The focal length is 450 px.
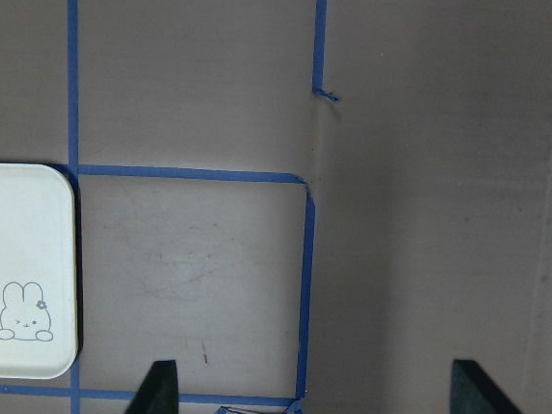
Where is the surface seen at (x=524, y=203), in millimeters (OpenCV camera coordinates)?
(252, -3, 450)

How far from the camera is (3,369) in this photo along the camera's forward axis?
0.479 m

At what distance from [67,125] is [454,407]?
16.96 inches

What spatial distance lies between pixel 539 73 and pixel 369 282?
0.266 metres

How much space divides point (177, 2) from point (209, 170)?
0.164 metres

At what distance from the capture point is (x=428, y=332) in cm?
46.7

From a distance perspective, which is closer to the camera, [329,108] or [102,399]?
[329,108]

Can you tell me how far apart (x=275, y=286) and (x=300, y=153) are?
14.0 centimetres

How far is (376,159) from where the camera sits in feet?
1.468

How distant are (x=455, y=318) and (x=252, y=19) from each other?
366 mm

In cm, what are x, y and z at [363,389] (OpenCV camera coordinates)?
(9.3, 19.4, 47.5)

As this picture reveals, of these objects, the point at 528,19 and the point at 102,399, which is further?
the point at 102,399

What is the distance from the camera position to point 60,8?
0.437 metres

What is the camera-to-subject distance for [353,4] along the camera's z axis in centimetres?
43.1

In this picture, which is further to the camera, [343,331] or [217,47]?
[343,331]

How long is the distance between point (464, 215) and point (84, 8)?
16.81 inches

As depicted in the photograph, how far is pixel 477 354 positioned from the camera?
46.9cm

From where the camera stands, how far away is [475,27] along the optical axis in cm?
43.1

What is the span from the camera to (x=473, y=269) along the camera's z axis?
45.8cm

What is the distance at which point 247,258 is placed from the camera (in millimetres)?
462

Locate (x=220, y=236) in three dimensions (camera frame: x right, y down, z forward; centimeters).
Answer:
(-5.6, 3.0, 46.0)
